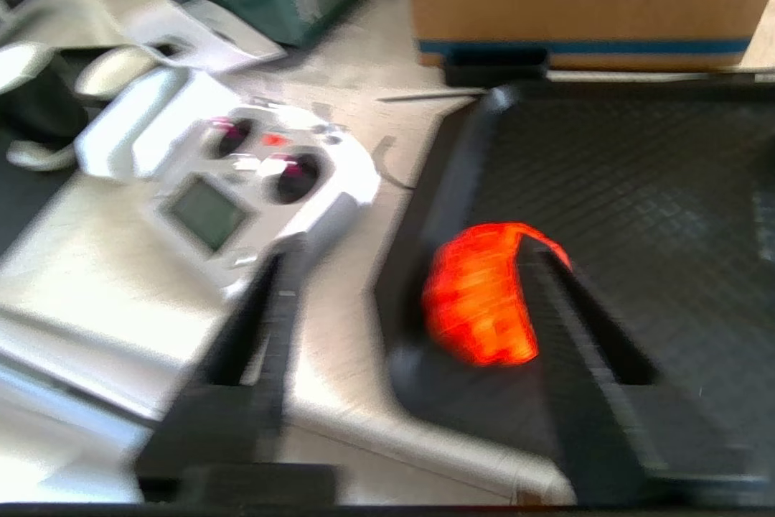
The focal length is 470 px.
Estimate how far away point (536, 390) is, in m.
0.279
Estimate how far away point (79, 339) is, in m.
0.401
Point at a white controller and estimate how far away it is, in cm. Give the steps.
Location: (267, 174)
Edges: (188, 262), (326, 121)
Size in the image = √((326 − 188)² + (262 − 121)²) = 197 px
Actual size ≈ 15.8 cm
Depth = focal length × actual size ÷ size in the image = 470 × 15.8 ÷ 197 = 37.7 cm
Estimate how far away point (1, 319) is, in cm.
43.1
